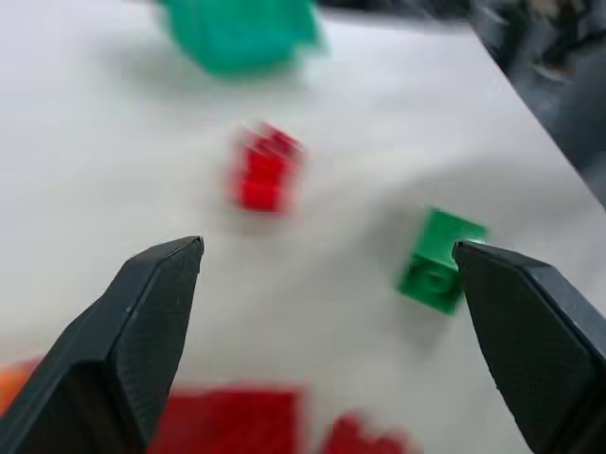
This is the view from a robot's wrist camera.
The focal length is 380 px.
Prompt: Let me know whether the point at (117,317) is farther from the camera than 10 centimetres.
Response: no

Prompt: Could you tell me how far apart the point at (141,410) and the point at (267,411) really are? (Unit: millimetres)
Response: 66 millimetres

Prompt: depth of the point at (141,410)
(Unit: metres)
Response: 0.065 metres

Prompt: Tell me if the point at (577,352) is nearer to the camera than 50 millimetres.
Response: no

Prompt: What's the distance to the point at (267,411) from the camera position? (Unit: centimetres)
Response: 12.2 centimetres

